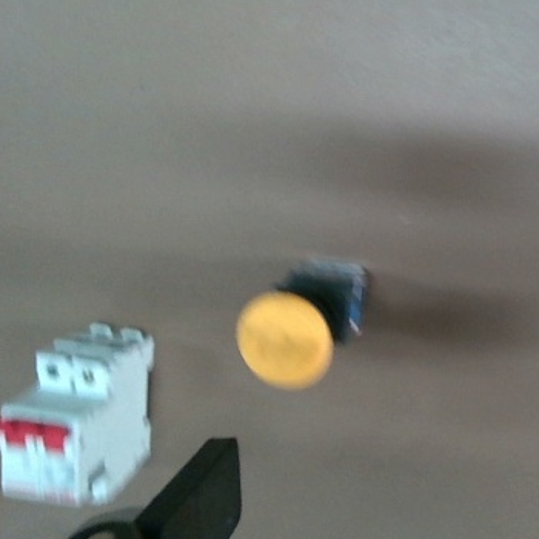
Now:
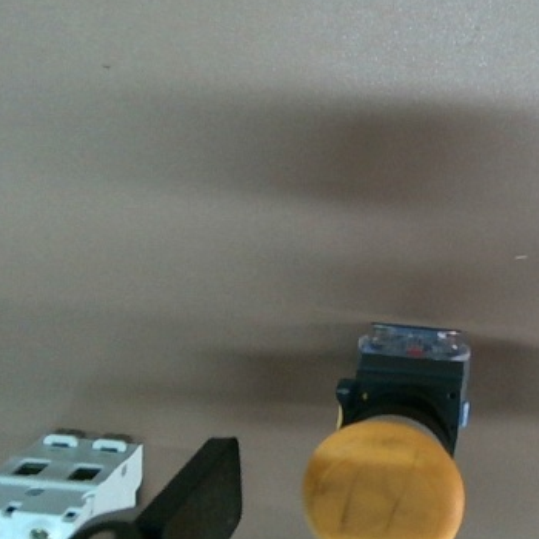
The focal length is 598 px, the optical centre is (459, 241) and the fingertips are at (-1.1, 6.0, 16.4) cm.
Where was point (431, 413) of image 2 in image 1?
[327, 306]
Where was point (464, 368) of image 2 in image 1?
[354, 282]
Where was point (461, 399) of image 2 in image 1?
[348, 300]
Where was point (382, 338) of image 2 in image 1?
[309, 265]
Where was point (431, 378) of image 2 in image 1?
[331, 285]
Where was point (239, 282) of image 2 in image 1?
[220, 229]
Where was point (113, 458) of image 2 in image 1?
[134, 345]
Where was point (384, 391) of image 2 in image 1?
[299, 289]
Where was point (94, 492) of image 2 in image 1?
[120, 370]
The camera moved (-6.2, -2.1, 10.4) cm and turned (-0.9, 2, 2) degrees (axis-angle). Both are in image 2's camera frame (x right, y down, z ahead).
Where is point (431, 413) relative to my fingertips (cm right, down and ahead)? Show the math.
In image 1: (327, 306)
Lens distortion: small
With the camera's turn undone = (327, 306) rotated by (0.9, -2, -2) degrees = (307, 302)
Shift in x = 307 − 431 = -124 px
Pixels from centre = 307 − 459 = -152 px
Depth = (focal length × move right − pixels from centre × move ahead) / shift = (598 × (-6.2) − (-152) × 10.4) / (-124) = (-3707.6 − (-1580.8)) / (-124) = -2126.8 / (-124) = 17.2 cm
Right of the camera = (x − centre x) × depth / focal length = (431 − 459) × 17.2 / 598 = -0.8 cm
Down from the camera = (y − centre y) × depth / focal length = (413 − 241) × 17.2 / 598 = 4.9 cm
From the fingertips = (right, down, depth) − fingertips = (-0.8, 4.9, 17.2) − (-1.1, 6.0, 16.4) = (0.3, -1.1, 0.8) cm
Between the fingers? maybe
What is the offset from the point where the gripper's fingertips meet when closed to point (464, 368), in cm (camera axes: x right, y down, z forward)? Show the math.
In image 1: (354, 282)
Lens distortion: small
With the camera's turn undone = (354, 282) rotated by (0.9, -2, -2) degrees = (334, 277)
Shift in x = 334 − 464 = -130 px
Pixels from centre = 334 − 459 = -125 px
Depth = (focal length × move right − pixels from centre × move ahead) / shift = (598 × (-6.2) − (-125) × 10.4) / (-130) = (-3707.6 − (-1300)) / (-130) = -2407.6 / (-130) = 18.5 cm
Right of the camera = (x − centre x) × depth / focal length = (464 − 459) × 18.5 / 598 = 0.2 cm
Down from the camera = (y − centre y) × depth / focal length = (368 − 241) × 18.5 / 598 = 3.9 cm
From the fingertips = (right, down, depth) − fingertips = (0.2, 3.9, 18.5) − (-1.1, 6.0, 16.4) = (1.3, -2.1, 2.1) cm
Between the fingers? no
